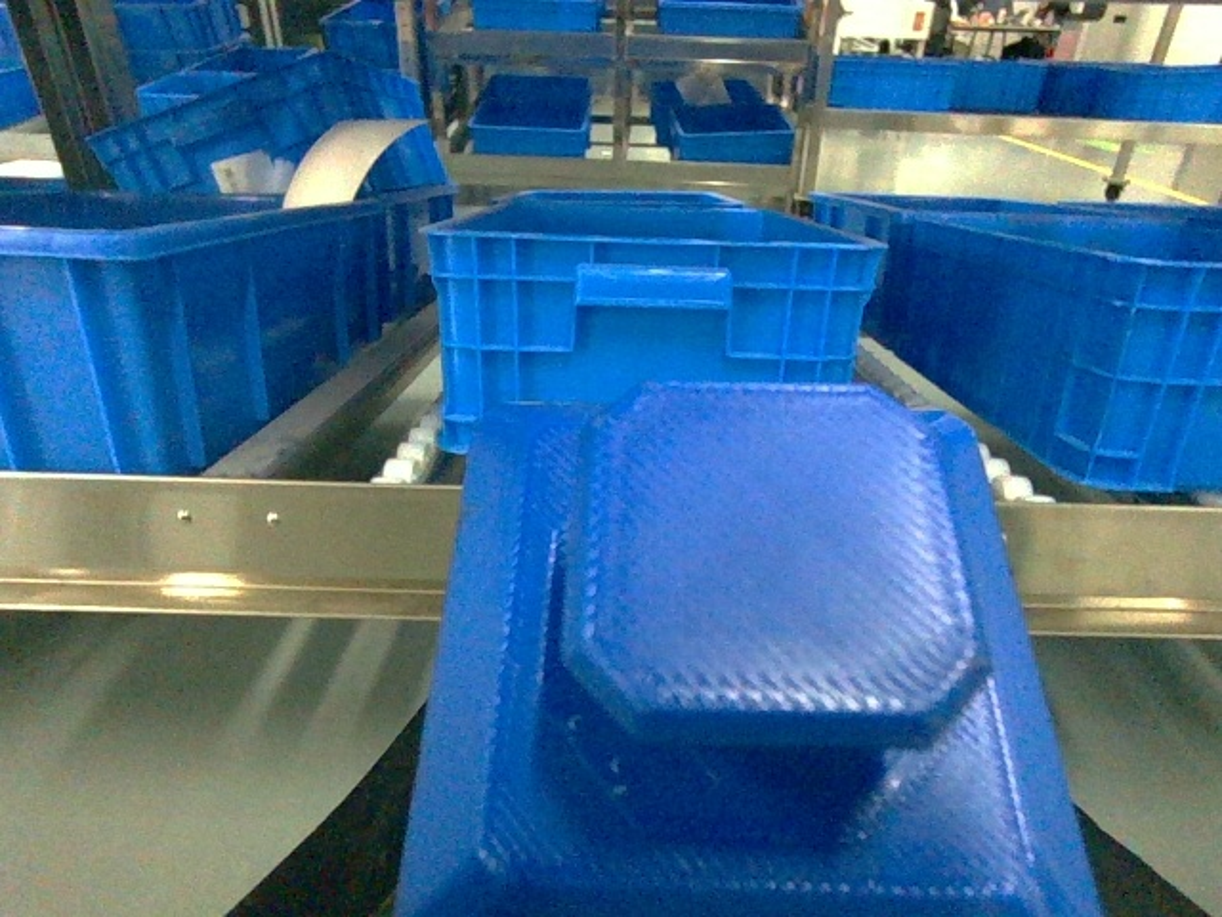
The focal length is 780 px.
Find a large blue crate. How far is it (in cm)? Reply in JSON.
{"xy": [575, 300], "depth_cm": 51.0}
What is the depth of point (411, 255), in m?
1.03
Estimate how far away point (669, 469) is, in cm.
6.7
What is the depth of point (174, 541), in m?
0.50
